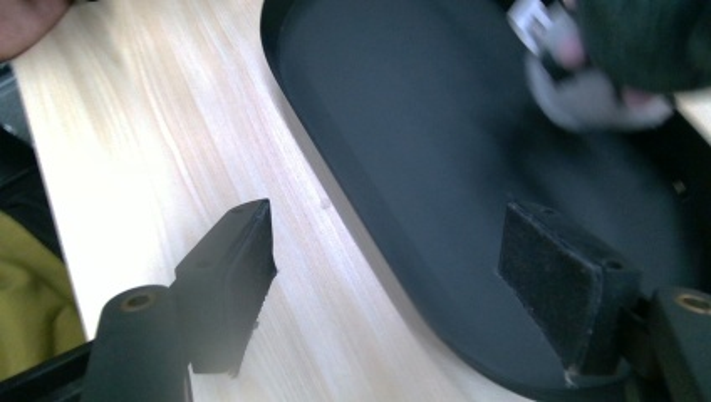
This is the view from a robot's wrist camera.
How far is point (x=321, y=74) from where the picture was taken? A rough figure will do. 9 inches
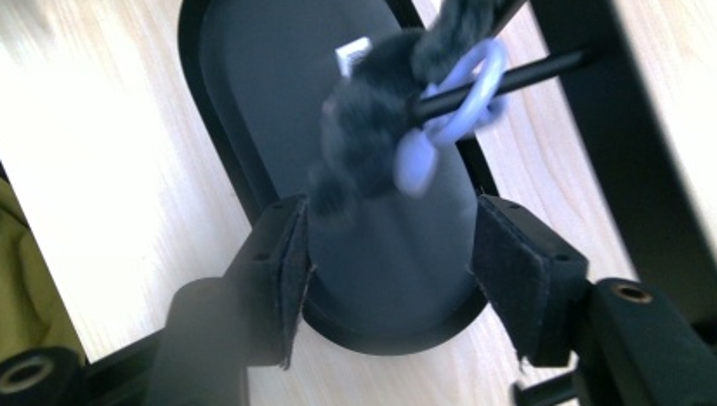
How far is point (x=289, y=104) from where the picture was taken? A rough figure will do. 10 inches
